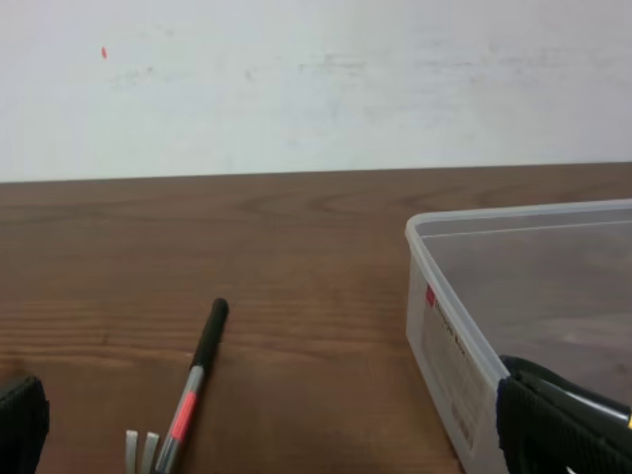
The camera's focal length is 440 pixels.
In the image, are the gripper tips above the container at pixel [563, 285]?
No.
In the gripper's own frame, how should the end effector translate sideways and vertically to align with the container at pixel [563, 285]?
Move the gripper 0.232 m to the right and 0.118 m down.
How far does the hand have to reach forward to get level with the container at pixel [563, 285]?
Around 0.236 m forward.
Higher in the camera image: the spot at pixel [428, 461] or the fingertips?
In the camera image, the fingertips appear higher than the spot at pixel [428, 461].
